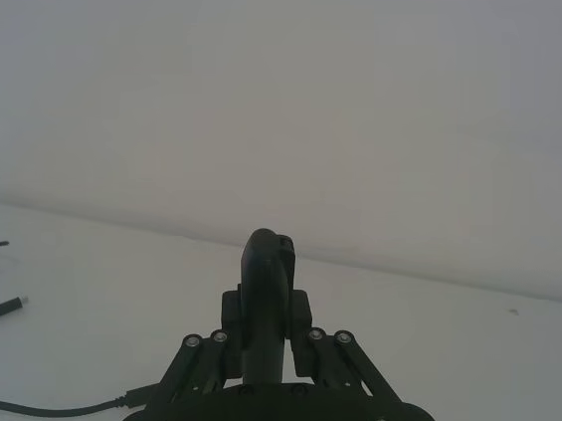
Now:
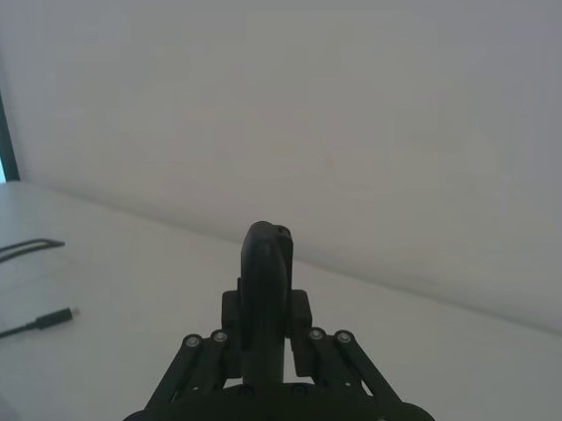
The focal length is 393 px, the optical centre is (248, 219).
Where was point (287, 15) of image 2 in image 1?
[194, 33]
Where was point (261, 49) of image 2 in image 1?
[174, 62]
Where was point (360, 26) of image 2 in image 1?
[253, 41]
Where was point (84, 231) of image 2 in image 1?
[24, 234]
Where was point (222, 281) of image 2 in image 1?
[156, 264]
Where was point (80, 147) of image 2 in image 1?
[13, 157]
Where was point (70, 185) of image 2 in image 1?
[5, 195]
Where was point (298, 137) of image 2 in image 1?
[213, 136]
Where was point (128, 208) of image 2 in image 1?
[66, 211]
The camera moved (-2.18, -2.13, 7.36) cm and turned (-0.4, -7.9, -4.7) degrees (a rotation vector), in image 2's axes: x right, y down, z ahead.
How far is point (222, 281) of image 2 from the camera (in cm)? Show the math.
Match in image 1: (156, 264)
Lens distortion: small
With the camera's turn undone = (156, 264) rotated by (0.4, 7.9, 4.7) degrees = (209, 255)
Disparity in y = 255 − 281 = -26 px
Pixels from centre = 255 − 219 = 36 px
Depth = (focal length × move down − pixels from centre × move ahead) / disparity = (393 × (-2.13) − 36 × 7.36) / (-26) = (-837.09 − 264.96) / (-26) = -1102.05 / (-26) = 42.4 cm
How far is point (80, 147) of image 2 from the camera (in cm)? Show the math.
Match in image 1: (13, 157)
Lens distortion: small
With the camera's turn undone = (13, 157) rotated by (0.4, 7.9, 4.7) degrees = (86, 143)
Disparity in x = 86 − 80 = 6 px, too small to triangulate
Depth ≈ 61.2 cm
